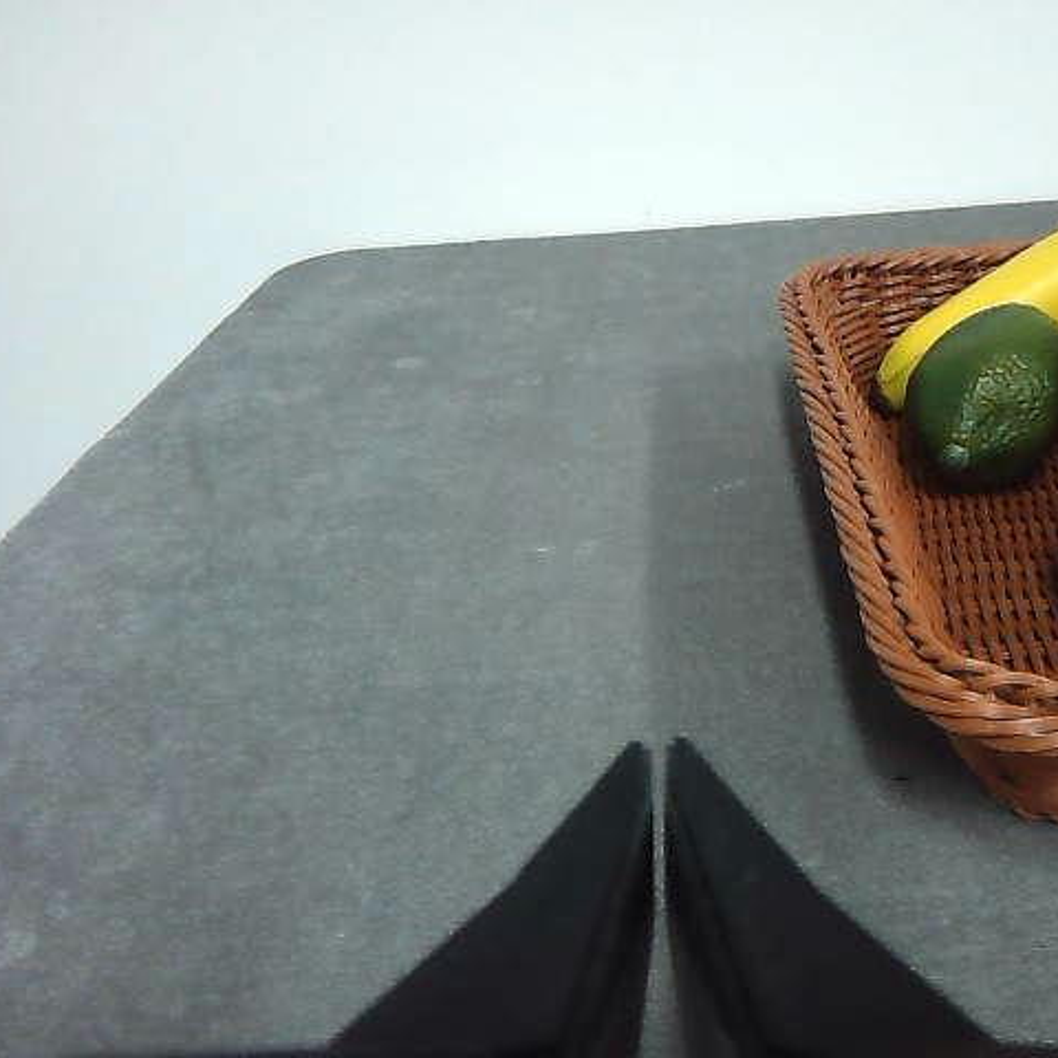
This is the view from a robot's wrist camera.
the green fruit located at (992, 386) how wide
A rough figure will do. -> I'd estimate 5 centimetres.
